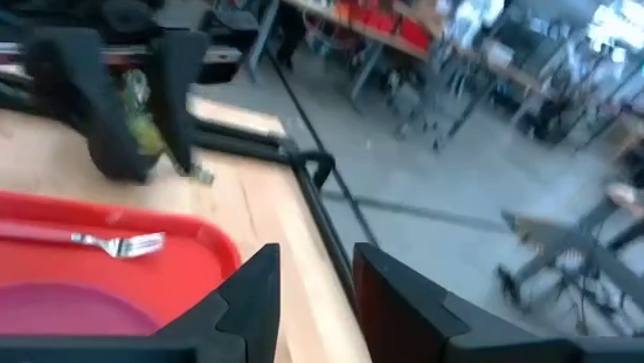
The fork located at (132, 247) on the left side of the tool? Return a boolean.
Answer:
True
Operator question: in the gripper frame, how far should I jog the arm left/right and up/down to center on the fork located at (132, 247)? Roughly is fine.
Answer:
Left: 0.18 m, down: 0.15 m.
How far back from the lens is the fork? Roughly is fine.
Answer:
0.43 m.
